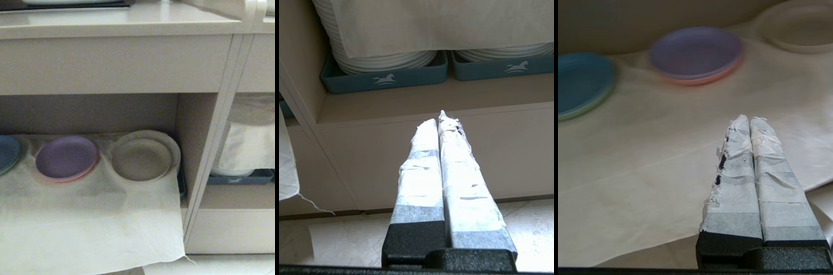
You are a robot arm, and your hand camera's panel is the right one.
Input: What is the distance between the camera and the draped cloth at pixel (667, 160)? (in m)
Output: Close to 0.463 m.
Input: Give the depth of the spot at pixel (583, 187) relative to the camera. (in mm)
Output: Maybe 469 mm.
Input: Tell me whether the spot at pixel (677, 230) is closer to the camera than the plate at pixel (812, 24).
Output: Yes
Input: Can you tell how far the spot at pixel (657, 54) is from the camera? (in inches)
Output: 22.3 in, roughly.
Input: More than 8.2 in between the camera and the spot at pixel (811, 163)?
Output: Yes
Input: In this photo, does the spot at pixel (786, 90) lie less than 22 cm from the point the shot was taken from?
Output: No
